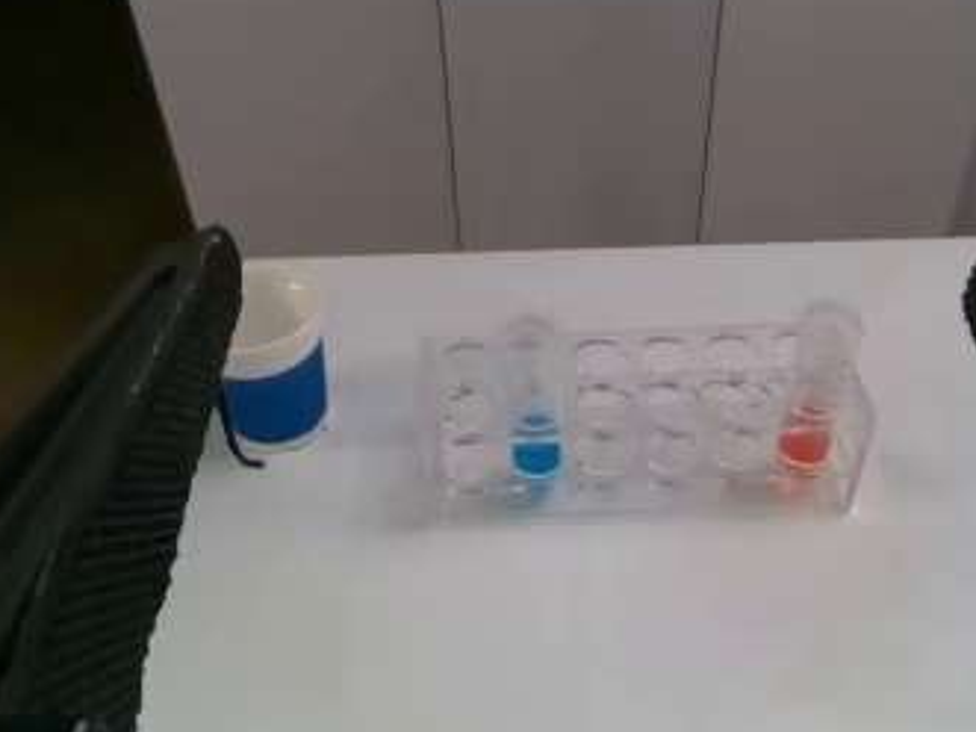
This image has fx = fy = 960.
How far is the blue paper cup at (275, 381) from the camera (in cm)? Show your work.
True size ≈ 10.8 cm
Opposite edges: (275, 267), (275, 450)
Size in the image = 450 - 267 = 183 px
Depth = focal length · true size / size in the image = 960 · 10.8 / 183 = 56.7 cm
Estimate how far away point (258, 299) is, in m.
0.55
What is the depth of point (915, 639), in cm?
46.2
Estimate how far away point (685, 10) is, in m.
1.32
